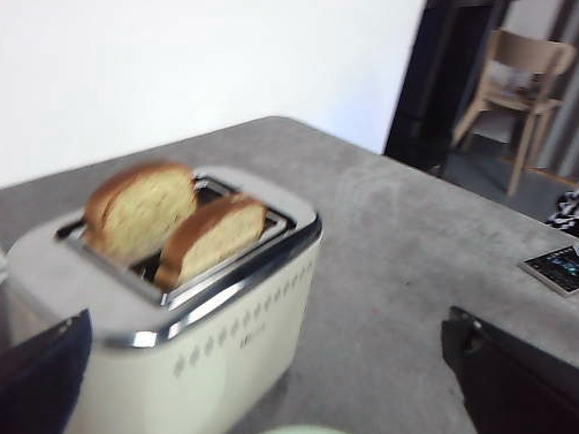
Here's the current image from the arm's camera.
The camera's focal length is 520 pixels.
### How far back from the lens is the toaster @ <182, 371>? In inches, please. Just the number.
14

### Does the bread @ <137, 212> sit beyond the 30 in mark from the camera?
no

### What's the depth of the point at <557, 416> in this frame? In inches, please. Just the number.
4

